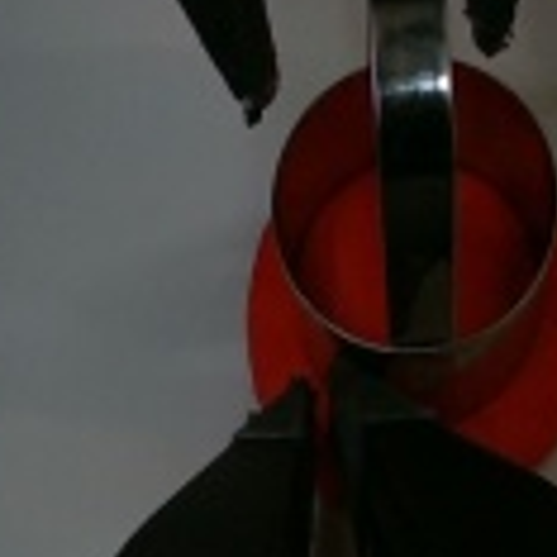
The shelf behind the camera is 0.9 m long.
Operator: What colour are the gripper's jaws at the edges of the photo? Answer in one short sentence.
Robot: The gripper's jaws are black.
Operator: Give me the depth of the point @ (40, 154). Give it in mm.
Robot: I'd say 215 mm.
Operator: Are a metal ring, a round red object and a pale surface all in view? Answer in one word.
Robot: Yes
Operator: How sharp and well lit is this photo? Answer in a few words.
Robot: Dim and rather blurry
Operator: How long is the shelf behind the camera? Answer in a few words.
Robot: 0.9 m
